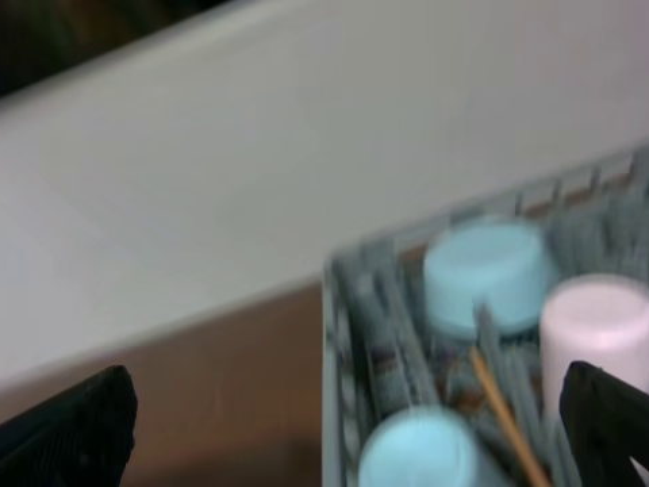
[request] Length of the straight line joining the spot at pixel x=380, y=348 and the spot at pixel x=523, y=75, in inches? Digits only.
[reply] 15.0
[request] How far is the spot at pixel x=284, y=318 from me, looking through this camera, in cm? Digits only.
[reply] 57.5
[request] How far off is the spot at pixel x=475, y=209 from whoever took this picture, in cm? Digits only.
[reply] 43.4
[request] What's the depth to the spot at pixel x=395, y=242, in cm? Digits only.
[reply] 44.6
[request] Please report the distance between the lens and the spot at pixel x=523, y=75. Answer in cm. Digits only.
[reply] 53.4
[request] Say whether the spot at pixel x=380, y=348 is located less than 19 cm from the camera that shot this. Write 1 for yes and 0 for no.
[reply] 0
